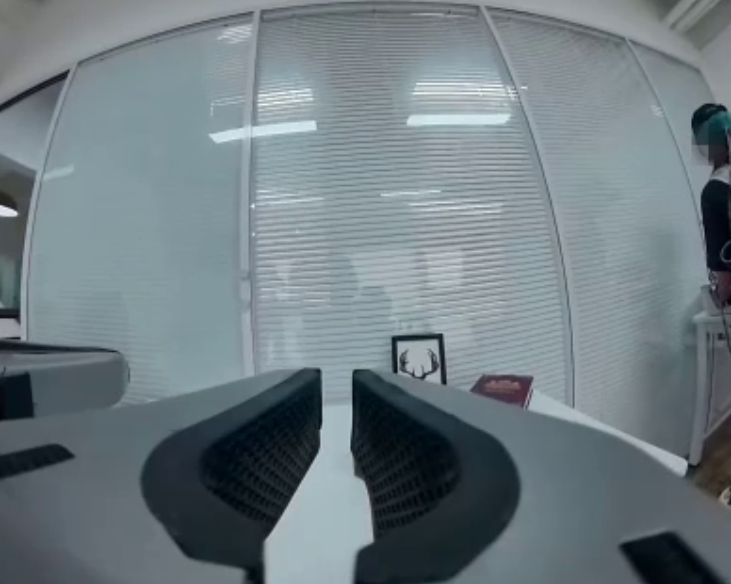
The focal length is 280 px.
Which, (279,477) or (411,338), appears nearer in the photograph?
(279,477)

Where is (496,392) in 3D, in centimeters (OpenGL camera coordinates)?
(36.8, -29.0, -78.0)

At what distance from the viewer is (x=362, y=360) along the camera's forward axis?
92.7cm

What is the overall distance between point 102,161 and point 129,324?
73.6cm

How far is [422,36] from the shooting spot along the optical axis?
93.7cm

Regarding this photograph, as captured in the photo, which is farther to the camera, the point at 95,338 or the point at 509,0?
the point at 509,0

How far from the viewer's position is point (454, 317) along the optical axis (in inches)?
37.24

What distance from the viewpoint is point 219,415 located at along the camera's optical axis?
0.071 meters

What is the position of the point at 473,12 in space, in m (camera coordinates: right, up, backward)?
(0.581, 1.325, -0.954)

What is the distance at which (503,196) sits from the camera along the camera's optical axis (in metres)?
0.957

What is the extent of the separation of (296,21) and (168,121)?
29.00 inches

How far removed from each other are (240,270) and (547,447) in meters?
0.953

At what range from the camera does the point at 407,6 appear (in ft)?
3.048

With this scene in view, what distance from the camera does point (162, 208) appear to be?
87.0cm

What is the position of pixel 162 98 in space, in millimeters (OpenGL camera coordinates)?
(-869, 805, -861)

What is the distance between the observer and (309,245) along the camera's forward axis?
91.2 centimetres

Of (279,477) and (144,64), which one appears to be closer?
(279,477)

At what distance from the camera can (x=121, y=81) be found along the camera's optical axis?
84.2 centimetres

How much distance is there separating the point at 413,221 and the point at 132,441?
0.950 metres

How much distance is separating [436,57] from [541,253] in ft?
2.963

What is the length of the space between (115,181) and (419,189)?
48.09 inches
